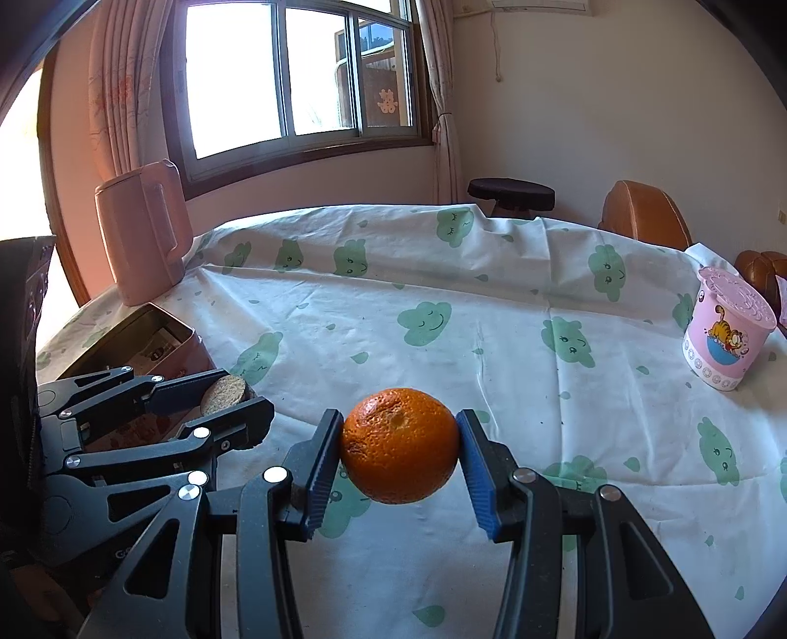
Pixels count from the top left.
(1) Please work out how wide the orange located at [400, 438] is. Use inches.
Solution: About 1.7 inches.
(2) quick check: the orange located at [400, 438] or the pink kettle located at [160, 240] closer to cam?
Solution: The orange.
